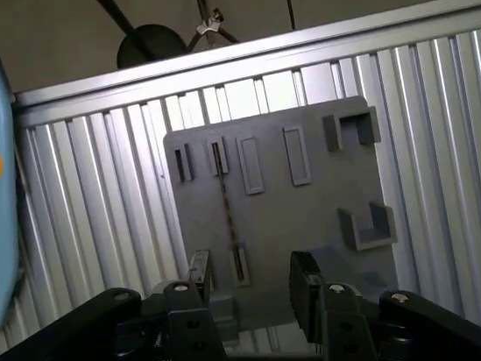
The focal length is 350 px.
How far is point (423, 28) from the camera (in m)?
0.342
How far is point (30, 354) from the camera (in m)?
0.078
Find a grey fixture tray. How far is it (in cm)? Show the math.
Position in the image: (299, 167)
Endpoints: (183, 236), (381, 197)
Size in the image = √((381 − 183)² + (236 − 197)²) = 202 px
Real size ≈ 20.3 cm
Distance = focal length × real size / size in the image = 350 × 20.3 / 202 = 35.2 cm
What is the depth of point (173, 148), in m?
0.331
